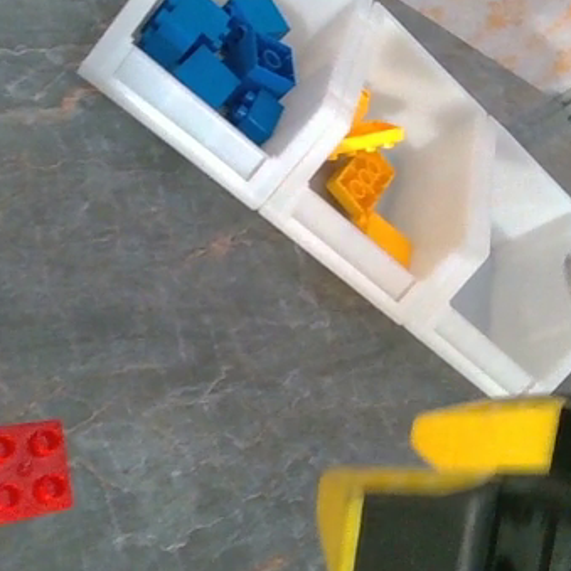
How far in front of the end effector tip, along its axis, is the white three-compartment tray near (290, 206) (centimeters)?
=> 27.6 cm
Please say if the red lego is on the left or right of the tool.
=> left
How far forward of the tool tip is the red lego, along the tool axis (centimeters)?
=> 9.8 cm
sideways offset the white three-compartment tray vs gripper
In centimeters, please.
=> right by 0.9 cm
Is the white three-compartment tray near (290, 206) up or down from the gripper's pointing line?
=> down
